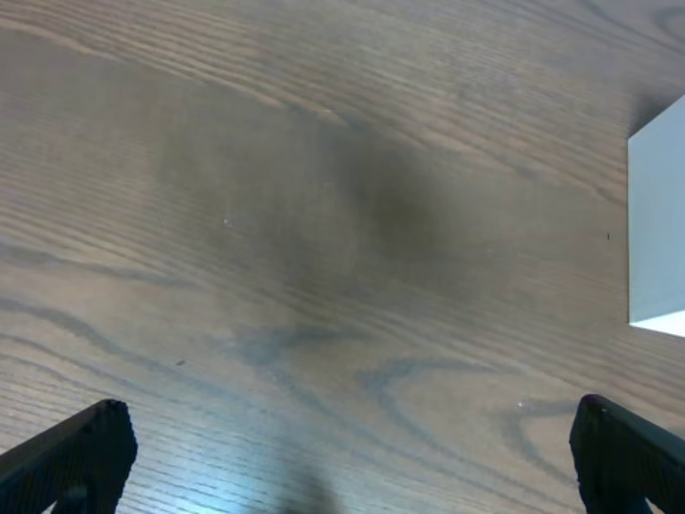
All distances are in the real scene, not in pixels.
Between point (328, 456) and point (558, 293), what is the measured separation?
0.235m

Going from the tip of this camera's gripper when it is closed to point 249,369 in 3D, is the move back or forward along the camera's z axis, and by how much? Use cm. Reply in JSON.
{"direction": "forward", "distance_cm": 25.6}

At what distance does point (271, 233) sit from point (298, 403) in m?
0.137

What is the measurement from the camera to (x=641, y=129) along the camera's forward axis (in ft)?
1.506

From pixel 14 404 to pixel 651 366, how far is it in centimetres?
49.7

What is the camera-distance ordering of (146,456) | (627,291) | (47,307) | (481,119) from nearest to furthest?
(146,456) → (47,307) → (627,291) → (481,119)

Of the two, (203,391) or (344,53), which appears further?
(344,53)

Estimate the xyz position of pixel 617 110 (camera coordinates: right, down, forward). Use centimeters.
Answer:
(27.7, -14.7, 46.3)

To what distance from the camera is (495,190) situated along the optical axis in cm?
42.1

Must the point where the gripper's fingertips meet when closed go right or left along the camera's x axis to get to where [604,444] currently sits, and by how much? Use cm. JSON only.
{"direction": "right", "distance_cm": 4.9}

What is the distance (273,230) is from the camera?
0.386 m

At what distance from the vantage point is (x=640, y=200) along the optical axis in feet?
1.351

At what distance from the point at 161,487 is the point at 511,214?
13.96 inches

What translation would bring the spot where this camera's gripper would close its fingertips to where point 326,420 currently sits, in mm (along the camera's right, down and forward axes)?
(-12, 89, 252)

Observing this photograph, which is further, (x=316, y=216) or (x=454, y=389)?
(x=316, y=216)

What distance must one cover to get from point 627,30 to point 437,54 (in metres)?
0.222

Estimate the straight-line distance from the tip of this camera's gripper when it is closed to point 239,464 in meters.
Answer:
0.273

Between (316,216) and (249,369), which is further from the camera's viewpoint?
(316,216)

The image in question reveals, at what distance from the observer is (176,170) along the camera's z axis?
1.284 ft

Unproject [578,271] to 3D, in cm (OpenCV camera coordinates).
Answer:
(20.8, 1.3, 40.6)

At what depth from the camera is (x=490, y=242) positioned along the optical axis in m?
0.405

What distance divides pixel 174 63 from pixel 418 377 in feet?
1.151

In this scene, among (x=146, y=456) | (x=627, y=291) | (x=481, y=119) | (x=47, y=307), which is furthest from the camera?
(x=481, y=119)

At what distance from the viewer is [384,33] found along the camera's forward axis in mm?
460

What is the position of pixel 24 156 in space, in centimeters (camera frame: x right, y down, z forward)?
(-26.2, -8.3, 38.0)

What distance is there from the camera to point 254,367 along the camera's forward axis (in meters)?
0.352

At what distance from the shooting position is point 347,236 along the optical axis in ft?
1.285
